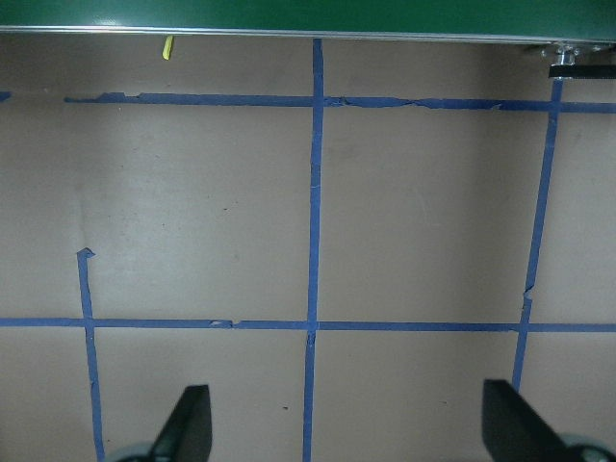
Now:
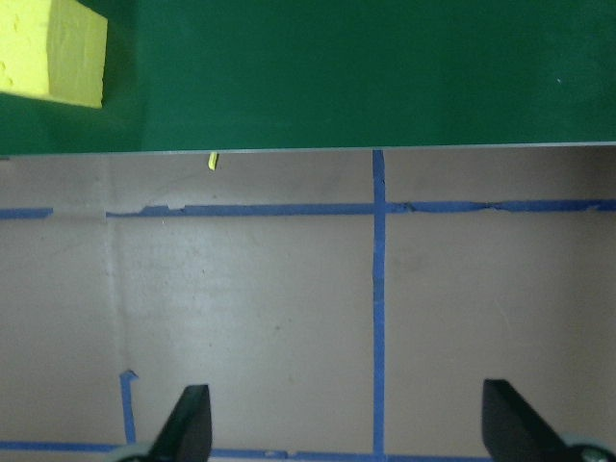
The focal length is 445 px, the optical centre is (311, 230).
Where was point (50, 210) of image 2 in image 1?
[8, 94]
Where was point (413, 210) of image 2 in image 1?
[347, 104]
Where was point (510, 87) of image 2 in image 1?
out of view
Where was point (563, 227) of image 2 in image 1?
[471, 123]
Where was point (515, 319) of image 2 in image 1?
[429, 203]
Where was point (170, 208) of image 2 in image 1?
[126, 95]
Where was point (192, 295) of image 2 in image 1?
[147, 178]
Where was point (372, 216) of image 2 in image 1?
[311, 108]
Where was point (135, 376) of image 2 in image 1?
[91, 254]
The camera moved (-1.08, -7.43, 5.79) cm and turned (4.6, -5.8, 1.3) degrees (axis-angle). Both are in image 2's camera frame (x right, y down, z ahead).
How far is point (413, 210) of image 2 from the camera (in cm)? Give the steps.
Match in image 1: (347, 104)
Lens distortion: small
With the camera's turn undone = (347, 104) rotated by (-4.6, 5.8, -1.3) degrees = (389, 139)
Parallax in y = 139 - 210 = -71 px
Pixels from centre = 139 - 230 = -91 px
Depth = (focal length · move down - pixels from centre · move ahead) / parallax = (445 · (-7.43) - (-91) · 5.79) / (-71) = (-3306.35 - (-526.89)) / (-71) = -2779.46 / (-71) = 39.1 cm
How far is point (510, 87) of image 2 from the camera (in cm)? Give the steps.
Match in image 1: out of view, so can't triangulate
Depth by eye ≈ 30.3 cm
